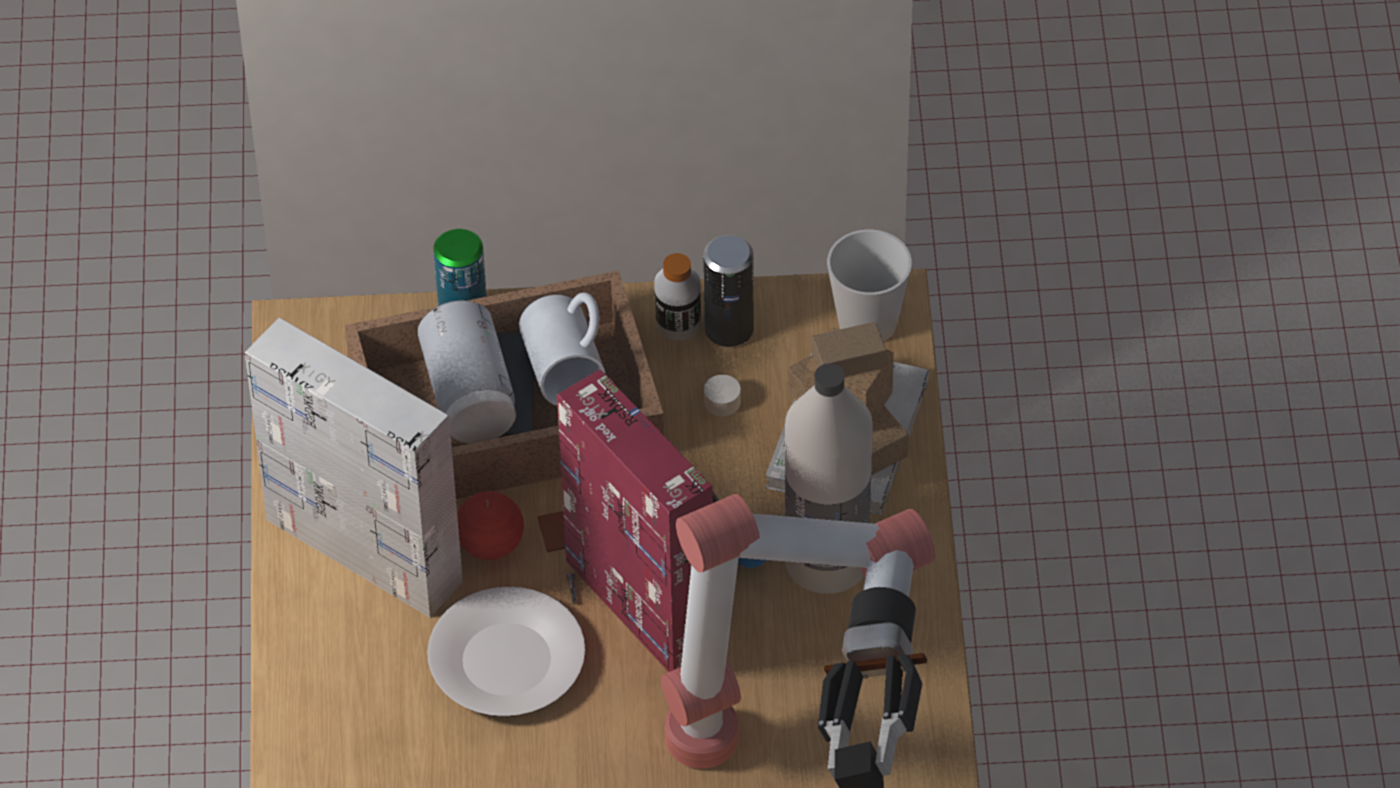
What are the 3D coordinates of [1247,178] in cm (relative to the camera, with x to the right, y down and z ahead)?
(72.3, -28.5, 673.6)

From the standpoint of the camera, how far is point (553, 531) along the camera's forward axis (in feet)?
17.537

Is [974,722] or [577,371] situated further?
[974,722]

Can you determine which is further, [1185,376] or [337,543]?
[1185,376]

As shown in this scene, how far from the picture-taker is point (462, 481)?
5.356 metres

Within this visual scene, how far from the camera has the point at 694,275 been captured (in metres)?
5.457

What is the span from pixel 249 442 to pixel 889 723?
1.921 m

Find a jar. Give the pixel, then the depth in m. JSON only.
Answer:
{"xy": [467, 371], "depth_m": 5.325}

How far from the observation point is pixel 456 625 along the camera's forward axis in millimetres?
5261

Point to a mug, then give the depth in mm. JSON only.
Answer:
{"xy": [561, 341], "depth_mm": 5351}

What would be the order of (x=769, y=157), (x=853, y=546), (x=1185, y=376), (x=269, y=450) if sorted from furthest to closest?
(x=1185, y=376), (x=769, y=157), (x=269, y=450), (x=853, y=546)

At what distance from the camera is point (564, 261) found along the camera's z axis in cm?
606.5

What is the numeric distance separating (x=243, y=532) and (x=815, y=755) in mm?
1420

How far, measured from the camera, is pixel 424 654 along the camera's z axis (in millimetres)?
5254

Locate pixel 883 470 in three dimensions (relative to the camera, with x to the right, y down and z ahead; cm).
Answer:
(19.3, 8.1, 536.6)

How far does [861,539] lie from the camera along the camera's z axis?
4.861 m

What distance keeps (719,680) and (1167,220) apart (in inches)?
71.08

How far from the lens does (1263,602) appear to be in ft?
20.709

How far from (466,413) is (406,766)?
390 mm
